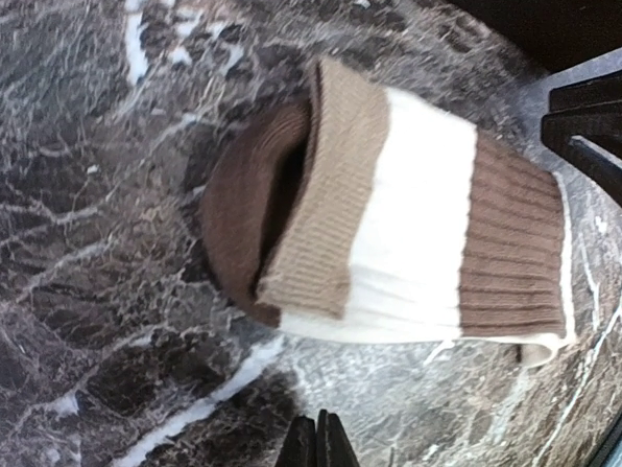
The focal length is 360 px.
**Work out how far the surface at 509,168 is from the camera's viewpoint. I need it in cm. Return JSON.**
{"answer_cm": 13.1}

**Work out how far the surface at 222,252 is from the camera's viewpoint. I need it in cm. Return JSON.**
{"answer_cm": 8.7}

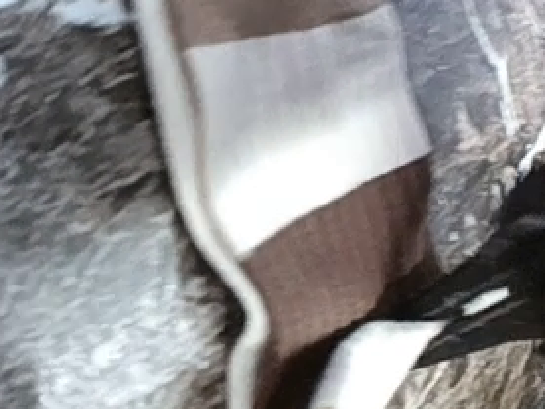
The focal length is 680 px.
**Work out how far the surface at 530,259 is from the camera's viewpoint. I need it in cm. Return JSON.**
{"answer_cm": 15.2}

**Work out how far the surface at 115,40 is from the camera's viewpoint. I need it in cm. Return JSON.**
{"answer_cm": 13.7}

